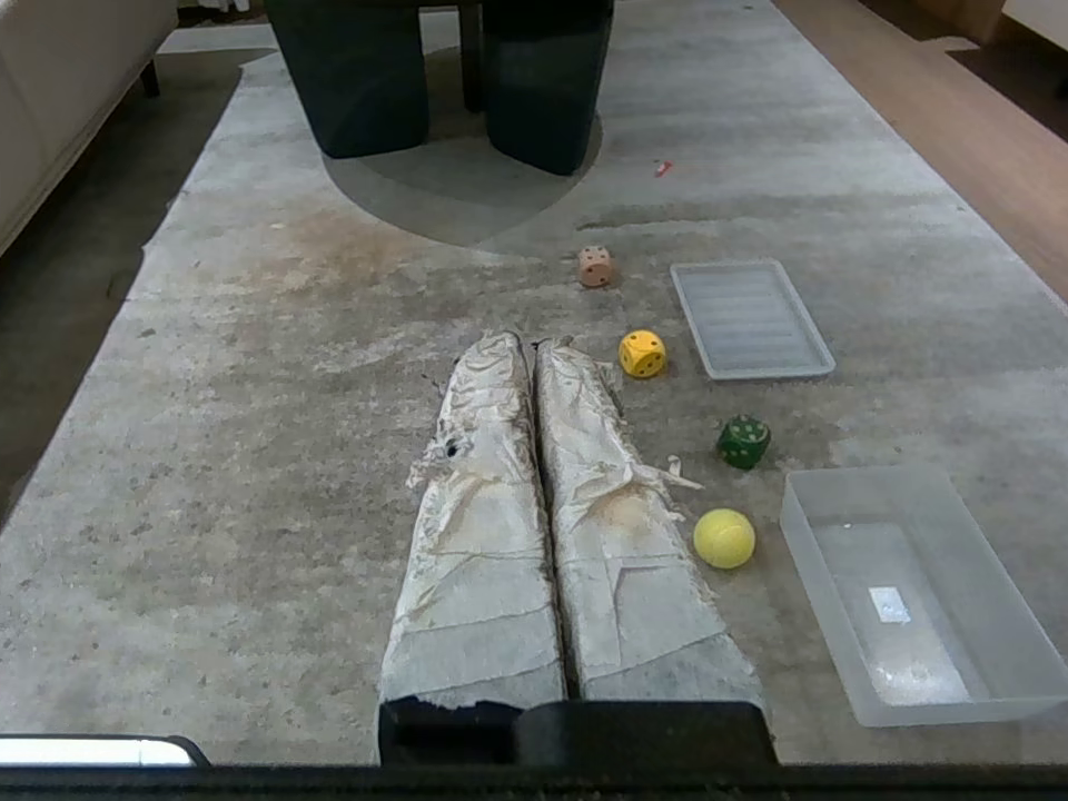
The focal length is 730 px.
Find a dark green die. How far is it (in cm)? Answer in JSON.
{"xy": [742, 442], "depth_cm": 87.7}
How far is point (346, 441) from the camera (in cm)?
98.6
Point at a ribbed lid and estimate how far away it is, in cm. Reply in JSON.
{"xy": [751, 319], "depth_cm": 109.6}
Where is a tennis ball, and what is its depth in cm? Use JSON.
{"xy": [724, 540], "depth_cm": 77.4}
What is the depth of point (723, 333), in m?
1.076
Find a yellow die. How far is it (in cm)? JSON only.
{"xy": [641, 353], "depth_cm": 100.3}
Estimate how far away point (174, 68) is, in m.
1.975
